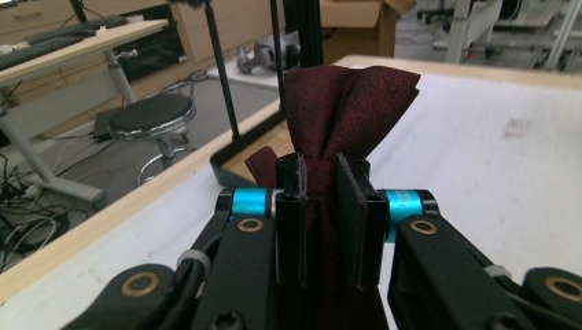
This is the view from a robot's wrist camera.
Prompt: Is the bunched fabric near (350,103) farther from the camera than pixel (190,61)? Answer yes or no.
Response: No

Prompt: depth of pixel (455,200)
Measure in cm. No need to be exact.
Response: 27 cm

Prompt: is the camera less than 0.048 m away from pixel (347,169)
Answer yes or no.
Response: No

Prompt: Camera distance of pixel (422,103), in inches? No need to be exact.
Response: 17 in

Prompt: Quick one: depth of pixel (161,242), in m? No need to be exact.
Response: 0.28 m

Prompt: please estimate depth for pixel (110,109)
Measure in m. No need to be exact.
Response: 2.20 m

